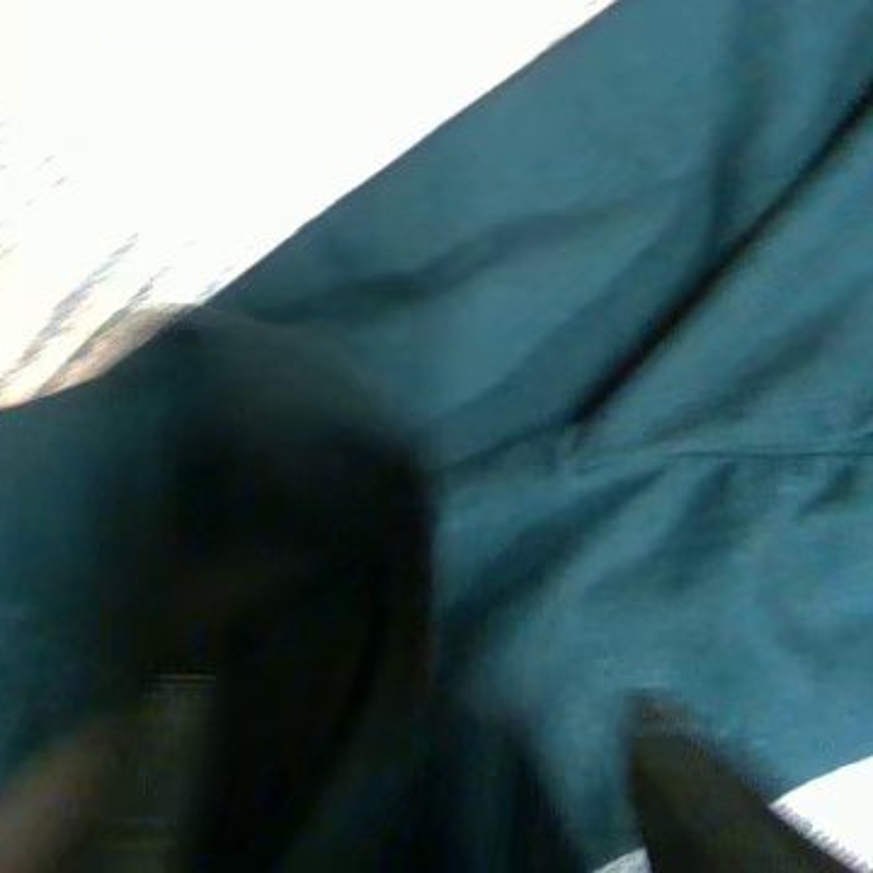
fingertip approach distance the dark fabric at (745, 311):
11.1 cm
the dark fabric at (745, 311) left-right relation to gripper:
right
